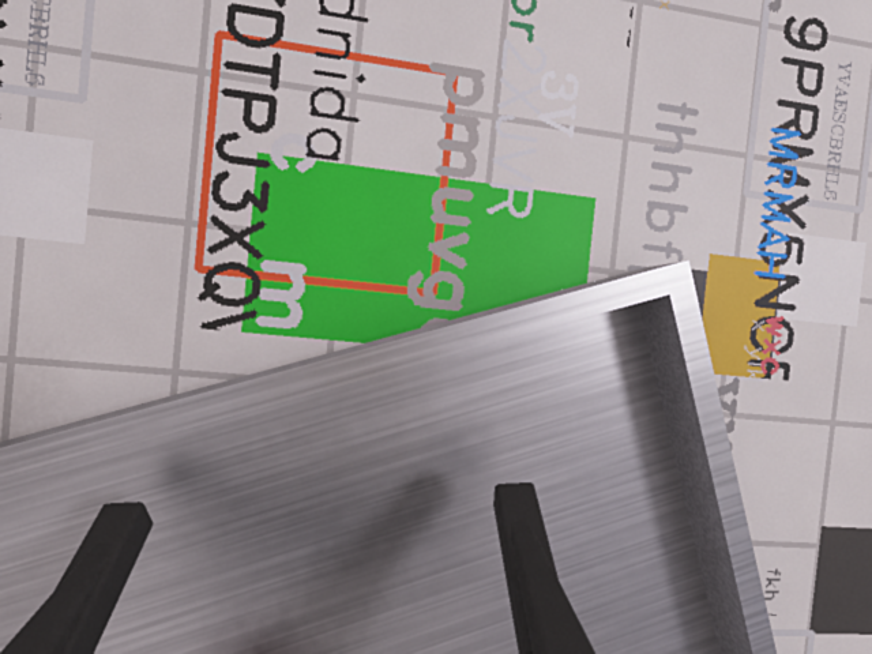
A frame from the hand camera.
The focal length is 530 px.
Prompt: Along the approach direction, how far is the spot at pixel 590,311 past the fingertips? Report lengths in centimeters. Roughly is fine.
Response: 3 centimeters

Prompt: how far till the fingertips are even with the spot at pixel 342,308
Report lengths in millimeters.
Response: 45 millimeters

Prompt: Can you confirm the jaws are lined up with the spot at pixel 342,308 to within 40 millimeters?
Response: yep

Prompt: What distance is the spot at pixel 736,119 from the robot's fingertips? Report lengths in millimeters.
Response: 167 millimeters

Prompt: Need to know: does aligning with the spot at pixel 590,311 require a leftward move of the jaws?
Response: nope

